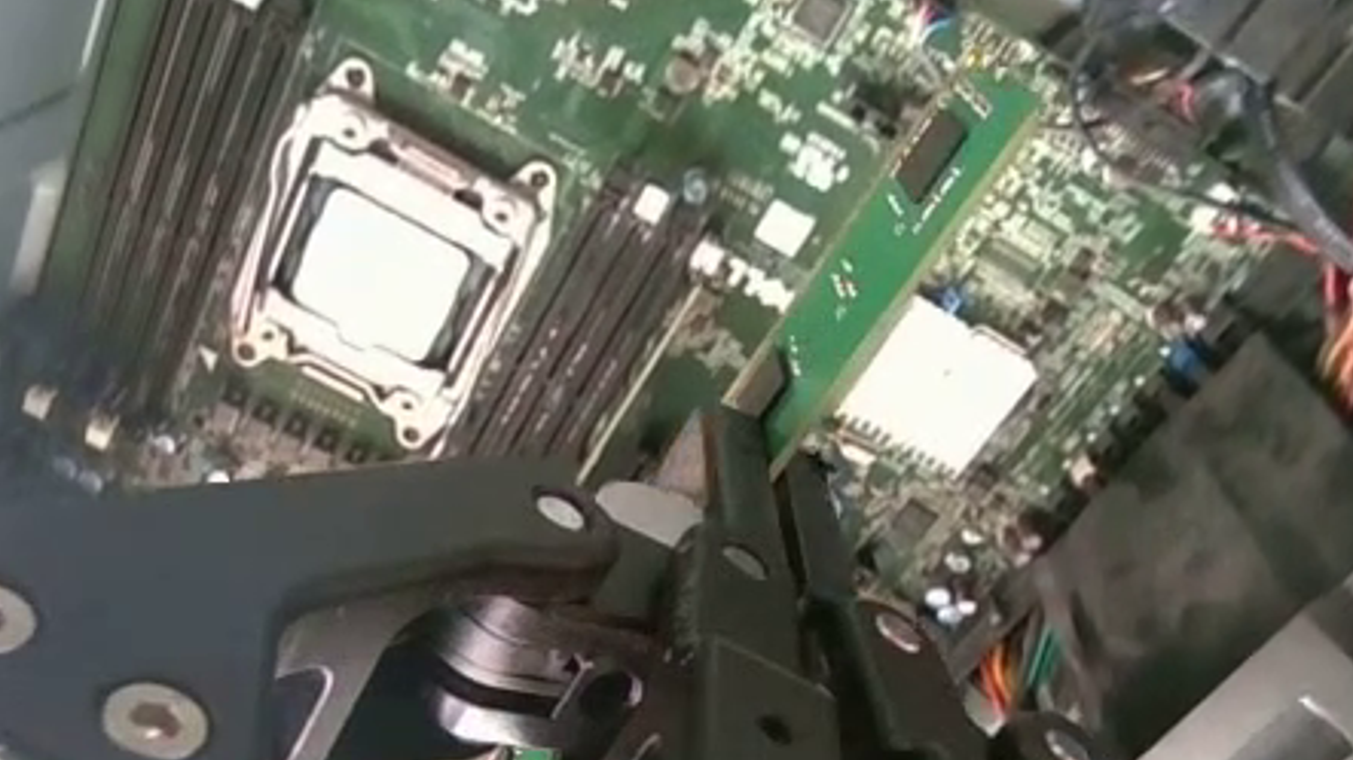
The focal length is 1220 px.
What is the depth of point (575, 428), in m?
0.379
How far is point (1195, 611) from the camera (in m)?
0.295
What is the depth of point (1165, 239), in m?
0.338
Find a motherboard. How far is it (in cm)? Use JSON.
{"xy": [481, 157], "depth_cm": 33.8}
